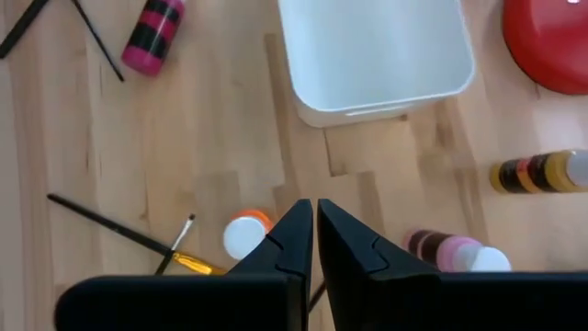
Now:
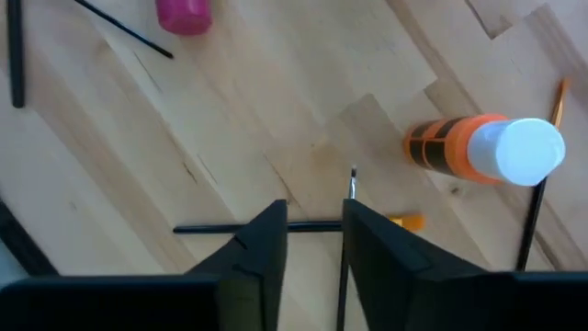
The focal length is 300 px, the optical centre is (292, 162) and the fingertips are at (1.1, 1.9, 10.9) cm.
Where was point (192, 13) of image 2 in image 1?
[145, 64]
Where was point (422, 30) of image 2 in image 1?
[290, 149]
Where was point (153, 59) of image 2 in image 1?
[110, 76]
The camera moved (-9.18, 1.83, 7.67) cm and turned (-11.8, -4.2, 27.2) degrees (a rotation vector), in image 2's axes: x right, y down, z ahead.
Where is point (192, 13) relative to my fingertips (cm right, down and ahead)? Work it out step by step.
Same point in image 1: (145, 64)
Lens distortion: small
With the camera's turn undone = (145, 64) rotated by (11.8, 4.2, -27.2) degrees = (119, 76)
Shift in x = 119 - 192 = -73 px
Pixels from centre = 119 - 292 = -173 px
Depth = (focal length · move right - pixels from centre · move ahead) / shift = (300 · (-9.18) - (-173) · 7.67) / (-73) = (-2754 - (-1326.91)) / (-73) = -1427.09 / (-73) = 19.5 cm
Right of the camera ≈ -6.6 cm
Down from the camera ≈ -9.8 cm
From the fingertips = (right, down, depth) - fingertips = (-6.6, -9.8, 19.5) - (1.1, 1.9, 10.9) = (-7.7, -11.7, 8.6) cm
Between the fingers? no
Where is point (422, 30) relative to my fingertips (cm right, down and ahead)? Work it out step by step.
Same point in image 1: (290, 149)
Lens distortion: small
With the camera's turn undone = (290, 149) rotated by (11.8, 4.2, -27.2) degrees = (291, 85)
Shift in x = 291 - 422 = -131 px
Pixels from centre = 291 - 292 = -1 px
Depth = (focal length · move right - pixels from centre · move ahead) / shift = (300 · (-9.18) - (-1) · 7.67) / (-131) = (-2754 - (-7.67)) / (-131) = -2746.33 / (-131) = 21.0 cm
Right of the camera = (x - centre x) · depth / focal length = (422 - 292) · 21.0 / 300 = 9.1 cm
Down from the camera = (y - centre y) · depth / focal length = (30 - 162) · 21.0 / 300 = -9.2 cm
From the fingertips = (right, down, depth) - fingertips = (9.1, -9.2, 21.0) - (1.1, 1.9, 10.9) = (8.0, -11.1, 10.1) cm
Between the fingers? no
